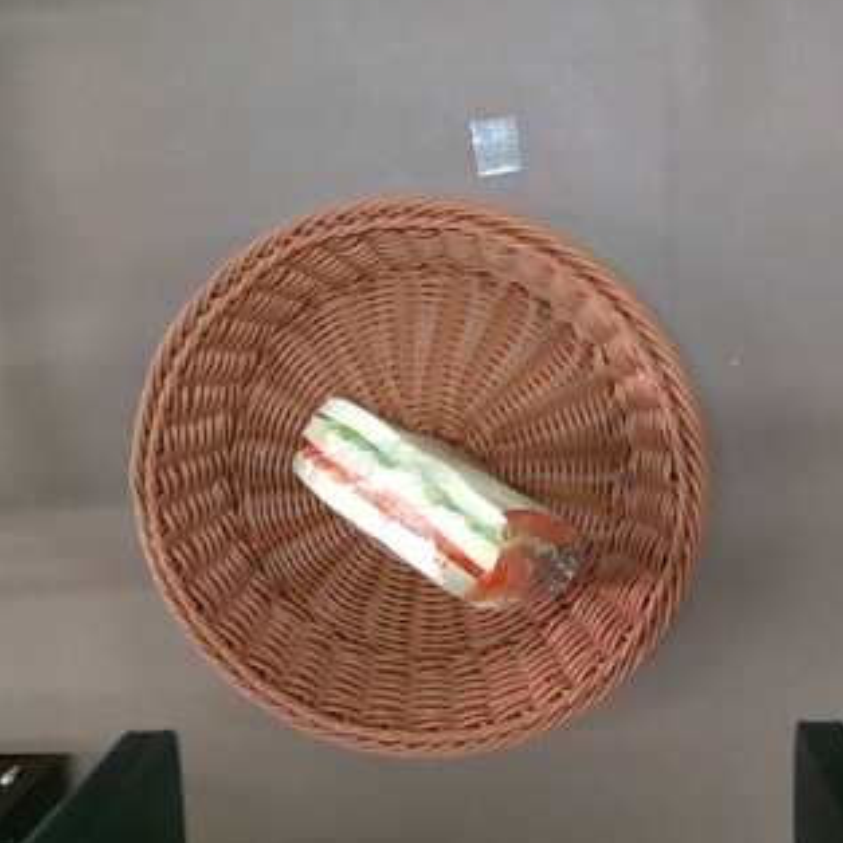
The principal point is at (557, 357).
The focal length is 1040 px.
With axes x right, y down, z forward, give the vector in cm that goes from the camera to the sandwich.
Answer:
[-6.0, 6.7, 48.7]
